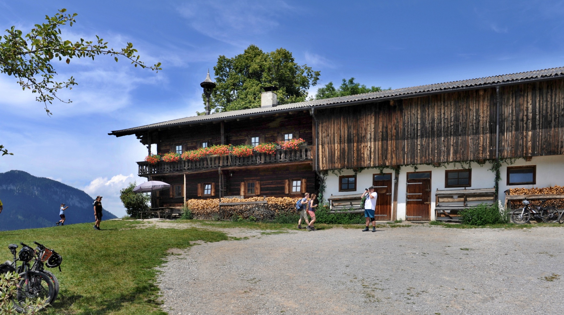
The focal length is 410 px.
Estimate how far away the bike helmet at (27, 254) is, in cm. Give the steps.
Edge pixels: (27, 245), (27, 262)
Physical size ≈ 28.9 cm
Size in the image = 262 − 245 = 17 px
Distance from the camera = focal length × physical size ÷ size in the image = 410 × 28.9 ÷ 17 = 697.0 cm
